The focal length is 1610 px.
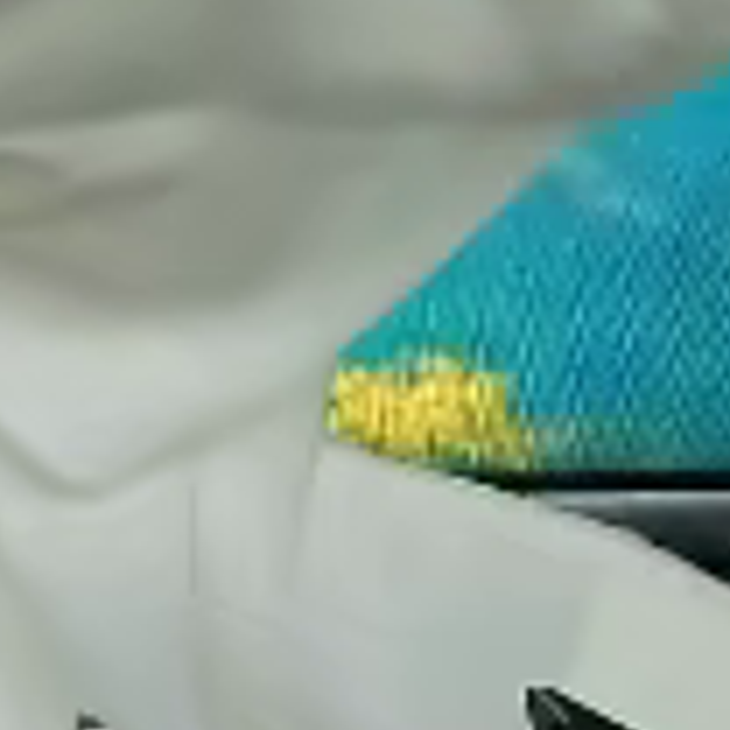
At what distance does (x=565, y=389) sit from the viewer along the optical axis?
0.268 m

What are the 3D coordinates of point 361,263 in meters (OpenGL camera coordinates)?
(-0.001, 0.016, -0.261)

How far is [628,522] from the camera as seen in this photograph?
0.896ft

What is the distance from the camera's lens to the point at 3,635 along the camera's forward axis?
26.7cm

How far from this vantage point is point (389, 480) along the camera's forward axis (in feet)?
0.881

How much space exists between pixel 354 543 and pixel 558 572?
1.37 inches

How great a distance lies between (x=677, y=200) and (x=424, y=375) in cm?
4.7

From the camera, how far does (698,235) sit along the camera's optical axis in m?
0.265

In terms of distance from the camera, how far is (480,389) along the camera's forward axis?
0.267 meters

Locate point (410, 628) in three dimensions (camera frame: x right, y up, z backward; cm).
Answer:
(0.8, -4.5, -27.5)

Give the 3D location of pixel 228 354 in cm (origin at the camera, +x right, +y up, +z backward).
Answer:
(-2.2, 0.2, -26.2)

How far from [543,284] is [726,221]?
0.096ft

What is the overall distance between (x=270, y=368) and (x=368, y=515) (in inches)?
1.18

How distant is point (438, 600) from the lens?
274mm

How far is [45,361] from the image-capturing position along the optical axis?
0.258 metres

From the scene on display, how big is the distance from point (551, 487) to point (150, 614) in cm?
7.0

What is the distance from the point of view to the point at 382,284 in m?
0.262

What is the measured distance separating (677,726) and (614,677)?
1.5 centimetres
